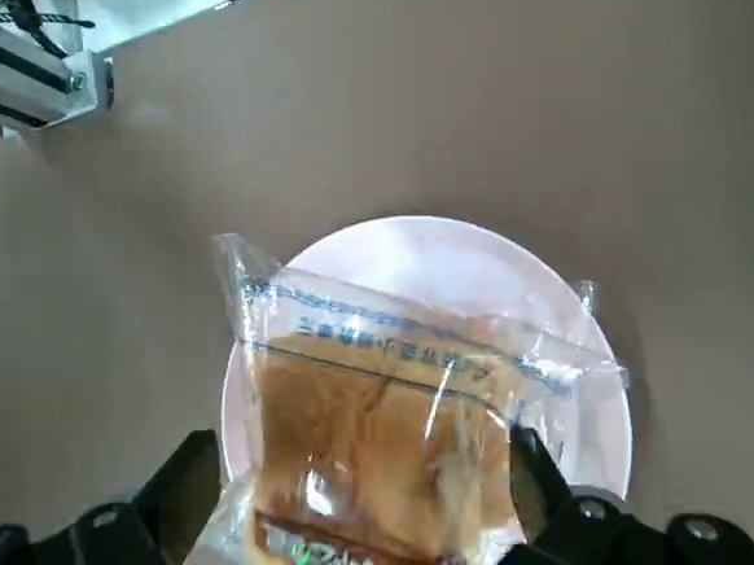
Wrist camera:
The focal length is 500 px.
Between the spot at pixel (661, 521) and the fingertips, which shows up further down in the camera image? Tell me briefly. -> In the camera image, the spot at pixel (661, 521) appears further down.
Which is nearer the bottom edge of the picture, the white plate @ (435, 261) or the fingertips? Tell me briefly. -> The fingertips are nearer the bottom of the picture than the white plate @ (435, 261).
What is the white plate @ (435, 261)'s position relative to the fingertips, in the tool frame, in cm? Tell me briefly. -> Looks like 2.7 cm to the right, 4.3 cm up and 8.3 cm forward.
